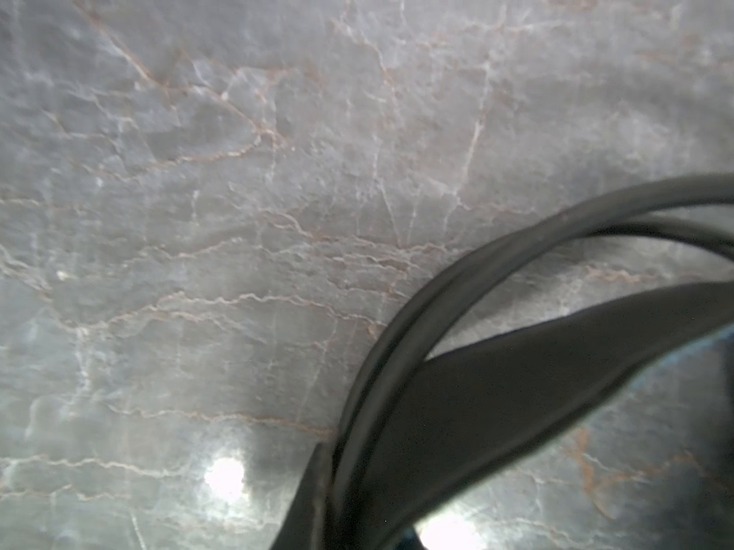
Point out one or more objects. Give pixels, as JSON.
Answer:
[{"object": "broad dark band", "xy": [506, 404]}]

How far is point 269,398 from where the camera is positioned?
0.094 meters

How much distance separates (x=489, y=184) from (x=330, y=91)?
0.056 metres

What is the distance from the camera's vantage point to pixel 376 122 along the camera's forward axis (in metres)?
0.095

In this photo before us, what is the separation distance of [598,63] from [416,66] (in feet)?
0.192

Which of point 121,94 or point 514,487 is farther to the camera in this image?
point 514,487

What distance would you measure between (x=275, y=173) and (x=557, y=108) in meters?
0.091

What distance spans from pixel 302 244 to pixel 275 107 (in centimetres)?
3.9

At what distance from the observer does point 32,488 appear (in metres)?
0.087

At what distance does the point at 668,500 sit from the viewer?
0.113 metres

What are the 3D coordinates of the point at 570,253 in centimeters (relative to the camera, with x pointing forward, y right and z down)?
(10.5, 6.6, -0.7)

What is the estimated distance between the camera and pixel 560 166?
0.103 meters

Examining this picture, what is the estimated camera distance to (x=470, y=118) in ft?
0.323

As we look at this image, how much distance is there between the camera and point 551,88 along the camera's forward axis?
0.332 feet

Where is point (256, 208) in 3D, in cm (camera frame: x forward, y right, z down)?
(9.2, -3.4, -1.9)

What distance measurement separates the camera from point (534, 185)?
0.102m
